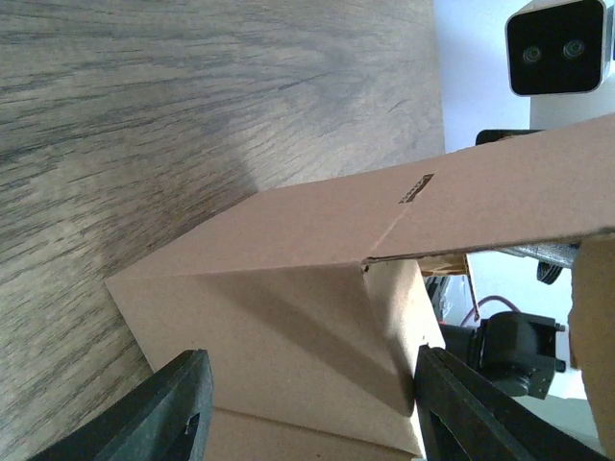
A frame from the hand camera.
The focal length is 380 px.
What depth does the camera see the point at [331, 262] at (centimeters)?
Looking through the camera, the point at [331, 262] is about 8.9 cm away.
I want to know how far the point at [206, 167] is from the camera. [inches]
The point at [206, 167] has a depth from the camera of 7.2 in.
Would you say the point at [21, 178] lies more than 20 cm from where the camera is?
Nope
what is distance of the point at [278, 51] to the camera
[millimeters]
The estimated depth of the point at [278, 51] from the camera is 230 mm.
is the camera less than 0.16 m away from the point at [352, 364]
Yep
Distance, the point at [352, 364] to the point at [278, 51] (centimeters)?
The real-world distance between the point at [352, 364] and the point at [278, 51] is approximately 20.0 cm.
